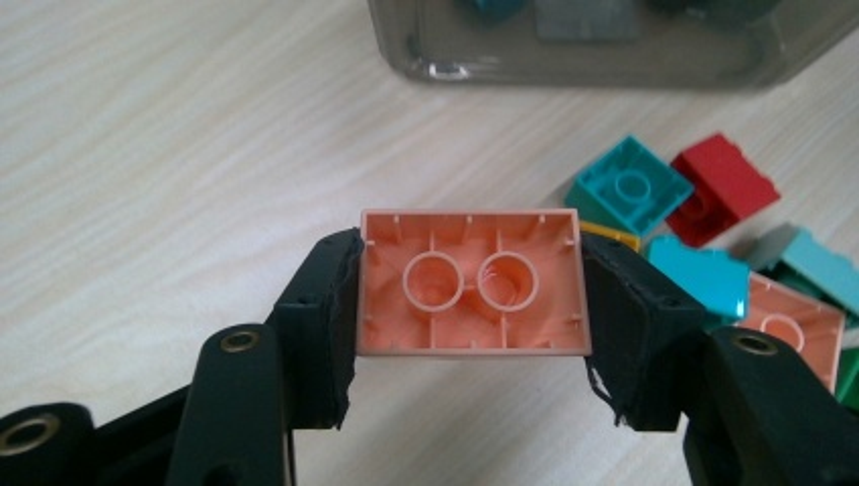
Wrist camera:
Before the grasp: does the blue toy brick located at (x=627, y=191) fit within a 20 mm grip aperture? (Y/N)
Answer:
N
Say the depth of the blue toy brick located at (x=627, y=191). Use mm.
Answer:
The camera is 171 mm from the blue toy brick located at (x=627, y=191).
